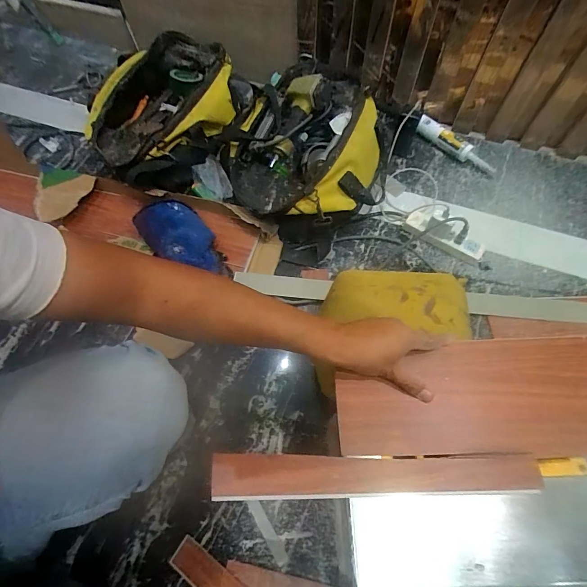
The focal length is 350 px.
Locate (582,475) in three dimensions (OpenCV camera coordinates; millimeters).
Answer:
(333, 209, 401)

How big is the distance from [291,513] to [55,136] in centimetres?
114.9

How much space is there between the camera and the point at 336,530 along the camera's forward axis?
1.998 feet

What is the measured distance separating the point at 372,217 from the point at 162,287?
654 mm

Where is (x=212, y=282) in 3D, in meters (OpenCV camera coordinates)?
(-0.090, -0.013, 0.389)

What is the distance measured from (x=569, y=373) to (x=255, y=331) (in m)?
0.406

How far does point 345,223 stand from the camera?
879 mm

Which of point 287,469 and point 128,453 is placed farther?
point 287,469

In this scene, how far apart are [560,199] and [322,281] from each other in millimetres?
660

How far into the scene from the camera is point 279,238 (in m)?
0.842

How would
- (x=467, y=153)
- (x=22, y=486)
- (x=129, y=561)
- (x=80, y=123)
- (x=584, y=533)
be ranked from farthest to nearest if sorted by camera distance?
(x=80, y=123) > (x=467, y=153) > (x=129, y=561) > (x=584, y=533) > (x=22, y=486)

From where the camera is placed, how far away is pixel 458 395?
0.443 meters

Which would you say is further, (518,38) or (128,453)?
(518,38)

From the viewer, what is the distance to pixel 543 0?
91.6 centimetres

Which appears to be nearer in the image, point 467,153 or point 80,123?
point 467,153

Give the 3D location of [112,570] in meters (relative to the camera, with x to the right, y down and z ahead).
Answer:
(-0.303, 0.464, 0.582)

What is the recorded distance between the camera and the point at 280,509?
0.623 m

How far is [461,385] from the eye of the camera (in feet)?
1.469

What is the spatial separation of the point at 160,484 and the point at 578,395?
2.221 feet

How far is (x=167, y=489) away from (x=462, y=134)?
3.734 ft

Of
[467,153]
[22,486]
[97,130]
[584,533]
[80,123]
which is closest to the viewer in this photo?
[22,486]

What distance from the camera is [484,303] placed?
785 millimetres

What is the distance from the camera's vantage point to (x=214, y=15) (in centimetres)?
97.9
